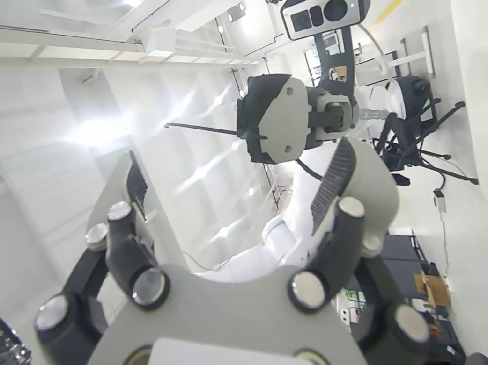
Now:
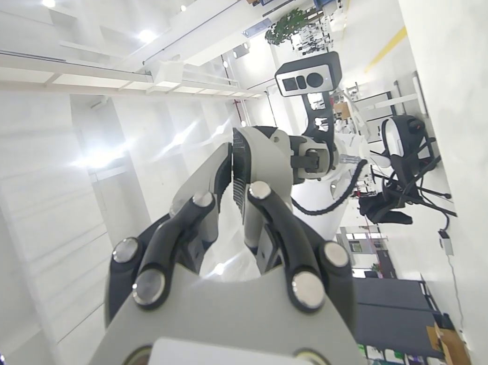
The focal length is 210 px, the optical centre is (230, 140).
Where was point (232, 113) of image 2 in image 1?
[230, 83]
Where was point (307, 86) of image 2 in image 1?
[324, 20]
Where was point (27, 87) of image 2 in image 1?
[12, 62]
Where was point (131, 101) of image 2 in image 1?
[124, 74]
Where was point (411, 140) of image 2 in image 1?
[414, 102]
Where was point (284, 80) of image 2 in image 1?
[293, 16]
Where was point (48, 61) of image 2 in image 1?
[29, 32]
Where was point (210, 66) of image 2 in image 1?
[204, 31]
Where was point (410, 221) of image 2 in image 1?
[408, 183]
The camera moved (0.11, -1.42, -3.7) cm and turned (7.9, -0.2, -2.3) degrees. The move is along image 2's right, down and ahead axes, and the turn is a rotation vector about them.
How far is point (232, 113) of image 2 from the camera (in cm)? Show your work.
In image 1: (230, 83)
Lens distortion: small
With the camera's turn undone = (230, 83) rotated by (-7.9, 0.2, 2.3) degrees = (232, 113)
Parallax in x = 232 − 232 = 0 px, too small to triangulate
Depth ≈ 749.5 cm
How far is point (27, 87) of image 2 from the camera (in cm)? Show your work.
In image 1: (12, 62)
Lens distortion: small
With the camera's turn undone = (12, 62) rotated by (-7.9, 0.2, 2.3) degrees = (25, 86)
Parallax in x = 25 − 27 = -2 px, too small to triangulate
Depth ≈ 369.3 cm
